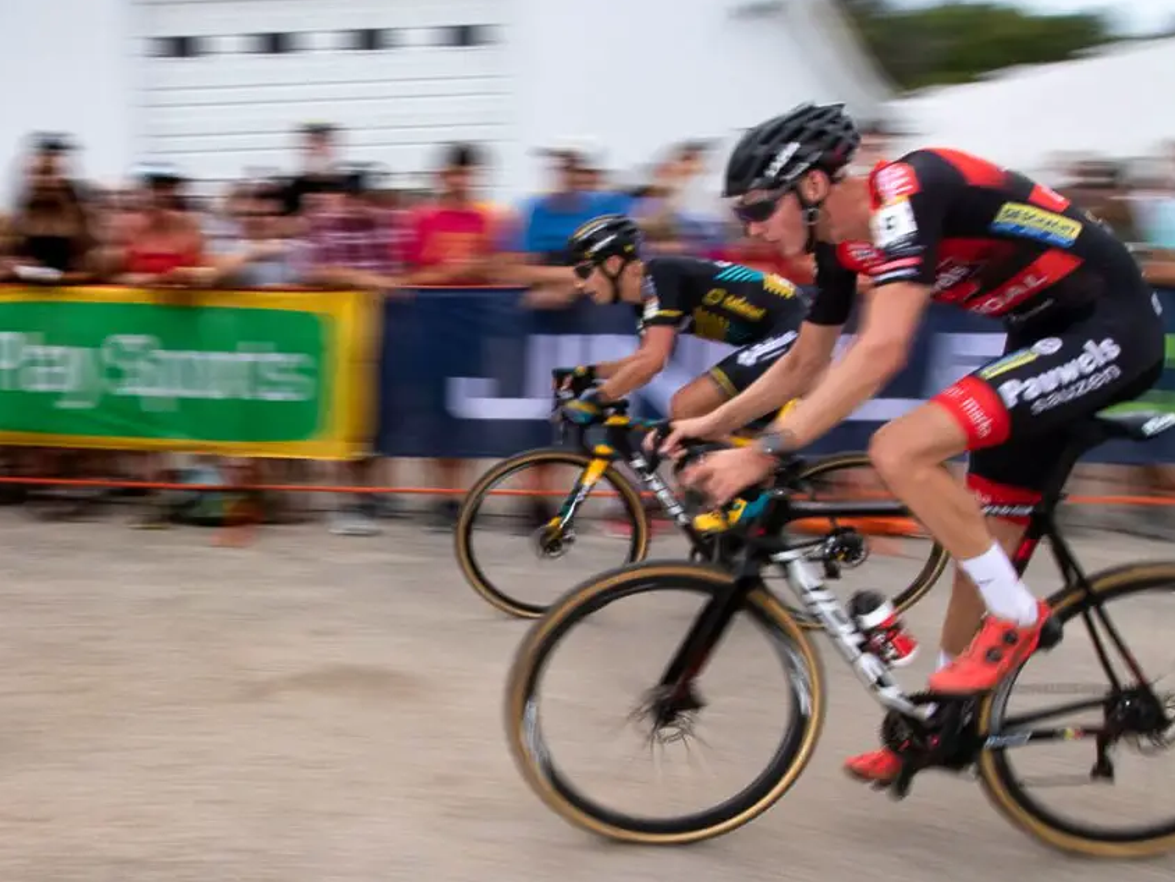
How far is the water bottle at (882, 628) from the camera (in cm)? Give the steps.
Opposite edges: (857, 592), (905, 666)
True span: about 22.1 cm
Apparent span = sqrt((905 - 857)^2 + (666 - 592)^2) = 88 px
Focal length: about 1210 px
Distance = focal length * true span / apparent span = 1210 * 22.1 / 88 = 303.9 cm
